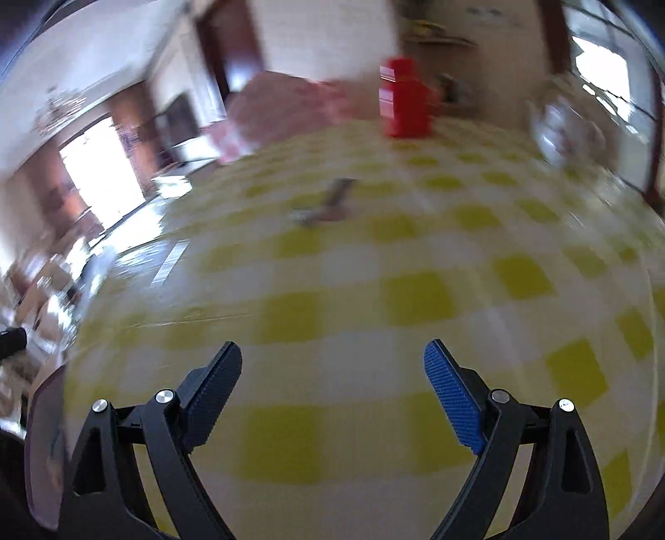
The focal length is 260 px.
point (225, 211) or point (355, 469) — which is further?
point (225, 211)

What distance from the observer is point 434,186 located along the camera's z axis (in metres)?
0.360

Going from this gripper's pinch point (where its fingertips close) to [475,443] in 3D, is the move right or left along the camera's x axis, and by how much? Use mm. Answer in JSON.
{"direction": "right", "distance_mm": 42}

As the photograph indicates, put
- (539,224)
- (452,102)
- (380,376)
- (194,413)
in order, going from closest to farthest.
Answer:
1. (194,413)
2. (380,376)
3. (539,224)
4. (452,102)

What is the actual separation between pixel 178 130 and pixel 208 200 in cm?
368.9

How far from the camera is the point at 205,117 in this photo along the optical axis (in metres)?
2.279

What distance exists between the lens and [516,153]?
0.447 m

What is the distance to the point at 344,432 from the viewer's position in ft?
0.463

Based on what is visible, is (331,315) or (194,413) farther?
(331,315)

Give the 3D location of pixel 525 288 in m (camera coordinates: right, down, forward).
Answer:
(0.178, 0.012, 0.189)

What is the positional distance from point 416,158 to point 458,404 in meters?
0.505

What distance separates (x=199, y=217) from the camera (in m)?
0.454

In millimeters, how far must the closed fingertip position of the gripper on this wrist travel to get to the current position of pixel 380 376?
59

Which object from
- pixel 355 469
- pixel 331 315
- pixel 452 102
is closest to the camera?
pixel 355 469

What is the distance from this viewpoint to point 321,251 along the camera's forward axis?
286mm

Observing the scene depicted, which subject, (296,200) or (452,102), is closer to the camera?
(296,200)

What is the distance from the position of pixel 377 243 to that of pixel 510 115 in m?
1.354

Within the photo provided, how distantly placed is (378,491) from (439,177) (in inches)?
16.70

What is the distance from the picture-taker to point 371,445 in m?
0.131

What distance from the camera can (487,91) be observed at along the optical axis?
35.55 inches

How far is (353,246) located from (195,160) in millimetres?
3897

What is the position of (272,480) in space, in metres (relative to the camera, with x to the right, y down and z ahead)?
(-0.039, 0.130, 0.121)

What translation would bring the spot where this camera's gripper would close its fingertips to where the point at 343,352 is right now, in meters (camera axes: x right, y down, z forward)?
(0.006, 0.021, 0.058)

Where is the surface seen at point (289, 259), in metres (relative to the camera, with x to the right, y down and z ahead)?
(-0.049, -0.019, 0.286)

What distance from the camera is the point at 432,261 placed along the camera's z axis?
240mm

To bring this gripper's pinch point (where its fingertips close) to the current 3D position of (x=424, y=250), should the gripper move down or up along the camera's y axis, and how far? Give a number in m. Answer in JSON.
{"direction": "up", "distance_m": 0.063}

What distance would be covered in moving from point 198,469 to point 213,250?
28.7 centimetres
